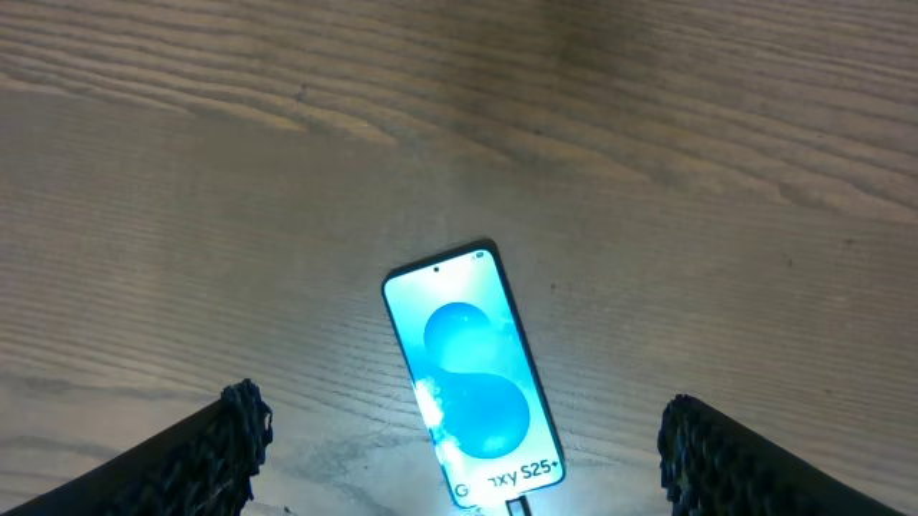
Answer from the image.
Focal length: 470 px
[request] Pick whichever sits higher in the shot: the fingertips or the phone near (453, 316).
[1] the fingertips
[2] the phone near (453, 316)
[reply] [2]
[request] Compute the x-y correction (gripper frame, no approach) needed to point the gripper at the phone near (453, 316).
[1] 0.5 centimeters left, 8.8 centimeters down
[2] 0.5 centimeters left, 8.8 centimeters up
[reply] [1]
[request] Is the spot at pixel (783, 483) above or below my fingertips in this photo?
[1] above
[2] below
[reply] [2]
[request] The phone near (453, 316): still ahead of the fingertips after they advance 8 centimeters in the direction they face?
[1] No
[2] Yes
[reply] [2]
